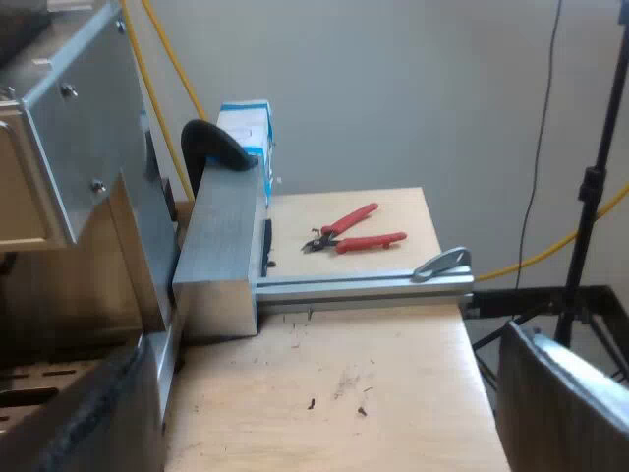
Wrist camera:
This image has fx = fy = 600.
Between the spot at 556,84 and the spot at 500,239, what's closest to the camera? spot at 556,84
The spot at 489,155 is less than 0.9 metres from camera, true? No
Verify: the spot at 493,32 has smaller depth from the camera than the spot at 5,76. No
Are the camera and the spot at 481,234 separated by more than 0.99 metres? Yes
What depth does the camera see the spot at 384,136 at, in metres? 1.43
